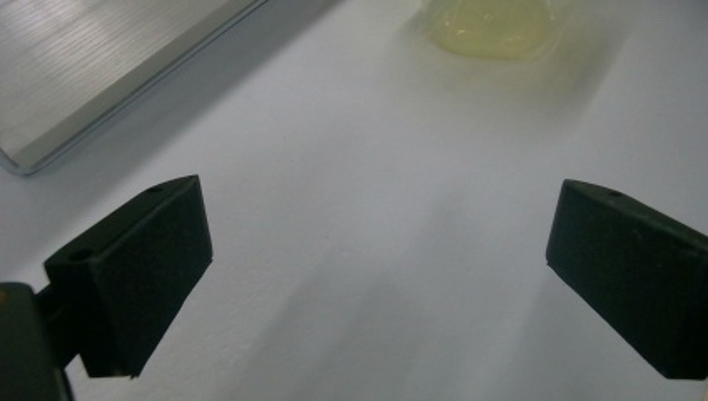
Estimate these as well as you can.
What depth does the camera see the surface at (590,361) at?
12.3 centimeters.
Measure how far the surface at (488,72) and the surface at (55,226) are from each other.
22.1 centimeters.
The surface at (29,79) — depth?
18.6 centimeters.
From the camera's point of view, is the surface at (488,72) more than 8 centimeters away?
Yes.
